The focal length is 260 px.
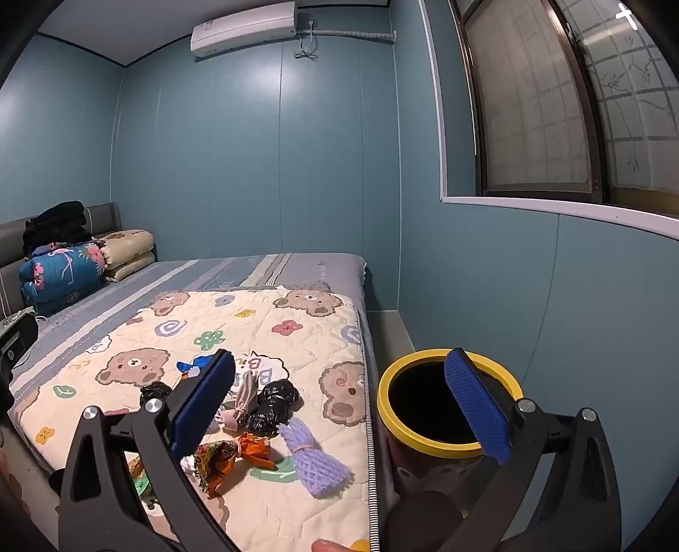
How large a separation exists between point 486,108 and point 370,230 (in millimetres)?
1187

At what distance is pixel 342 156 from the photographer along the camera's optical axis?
67.03 inches

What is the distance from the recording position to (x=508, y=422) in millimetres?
66

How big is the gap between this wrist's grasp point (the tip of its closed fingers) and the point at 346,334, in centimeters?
55.9

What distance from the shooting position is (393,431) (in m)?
0.34

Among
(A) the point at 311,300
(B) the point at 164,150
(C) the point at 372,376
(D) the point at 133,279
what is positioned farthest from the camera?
(B) the point at 164,150

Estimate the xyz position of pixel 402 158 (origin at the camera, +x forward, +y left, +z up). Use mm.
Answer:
(1658, -421, 816)

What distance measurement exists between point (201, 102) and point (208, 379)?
234.6cm

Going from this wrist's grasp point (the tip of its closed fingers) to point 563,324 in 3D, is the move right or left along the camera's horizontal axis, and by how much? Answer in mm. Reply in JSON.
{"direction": "right", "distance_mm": 410}

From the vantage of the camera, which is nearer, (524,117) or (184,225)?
(524,117)

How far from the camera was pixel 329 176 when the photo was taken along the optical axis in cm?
174.7

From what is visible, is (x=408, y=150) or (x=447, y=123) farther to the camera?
(x=408, y=150)

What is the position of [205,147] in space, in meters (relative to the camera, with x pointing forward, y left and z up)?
(1.680, 1.077, 1.013)

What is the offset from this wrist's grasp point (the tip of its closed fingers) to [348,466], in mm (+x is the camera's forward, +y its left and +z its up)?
(167, -9, -231)

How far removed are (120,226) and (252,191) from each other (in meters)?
1.51

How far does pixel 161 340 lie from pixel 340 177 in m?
1.52

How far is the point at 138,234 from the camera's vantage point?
167.0 cm

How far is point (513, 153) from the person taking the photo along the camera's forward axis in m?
0.69

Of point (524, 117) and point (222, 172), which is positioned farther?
point (222, 172)

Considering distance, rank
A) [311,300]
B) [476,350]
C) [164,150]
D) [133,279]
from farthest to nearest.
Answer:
[164,150] > [133,279] > [311,300] > [476,350]

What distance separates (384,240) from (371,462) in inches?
65.53

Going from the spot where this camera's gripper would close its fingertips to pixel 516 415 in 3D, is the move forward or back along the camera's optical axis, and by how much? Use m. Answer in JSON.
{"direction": "back", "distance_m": 0.064}

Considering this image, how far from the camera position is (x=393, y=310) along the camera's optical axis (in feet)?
6.60

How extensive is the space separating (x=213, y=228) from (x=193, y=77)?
142.2 centimetres

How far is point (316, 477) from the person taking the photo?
249mm

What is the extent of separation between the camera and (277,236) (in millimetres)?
1875

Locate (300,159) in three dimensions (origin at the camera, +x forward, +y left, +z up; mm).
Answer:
(1714, 290, 827)
